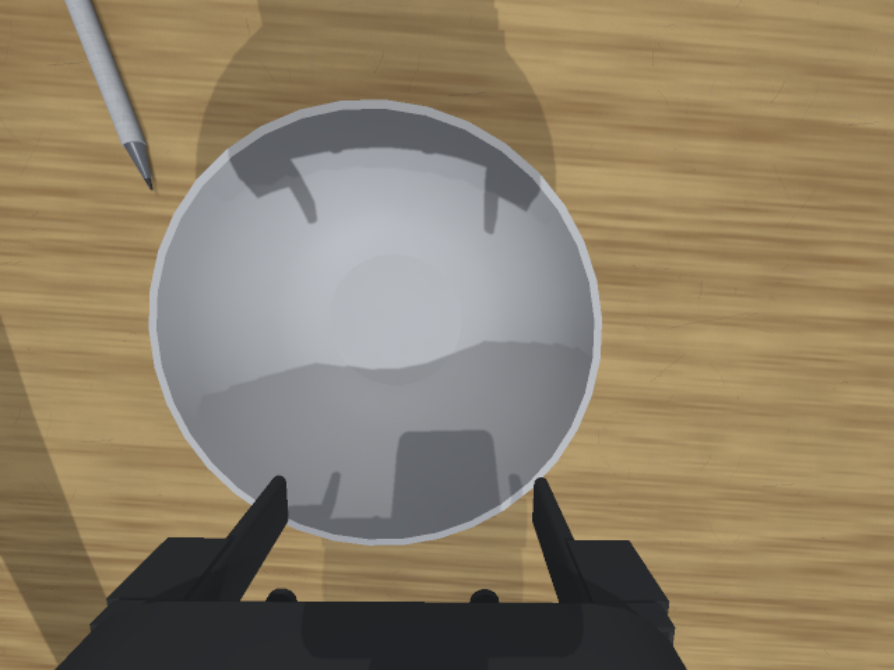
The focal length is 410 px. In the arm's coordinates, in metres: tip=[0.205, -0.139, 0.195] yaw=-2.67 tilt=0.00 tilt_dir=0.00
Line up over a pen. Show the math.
Pen: at (109, 83)
Where the gripper would land: (427, 391)
Gap right in the picture ≈ -0.152 m
Gap up in the picture ≈ 0.153 m
Picture right, in the arm's axes = (cos(yaw), sin(yaw)) = (cos(-2.67), sin(-2.67)) = (-0.891, -0.454)
Picture up, in the arm's axes = (-sin(yaw), cos(yaw)) = (0.454, -0.891)
Move = gap right × picture right + gap up × picture up = -0.152 × (-0.891, -0.454) + 0.153 × (0.454, -0.891) = (0.205, -0.067) m
Goal = tip + move = (0.205, -0.139) + (0.205, -0.067) = (0.410, -0.206) m
Length of the move = √(0.205² + (-0.067)²) = 0.216 m
Already lined up (within 0.02 m)? 0.216 ≥ 0.02, so no
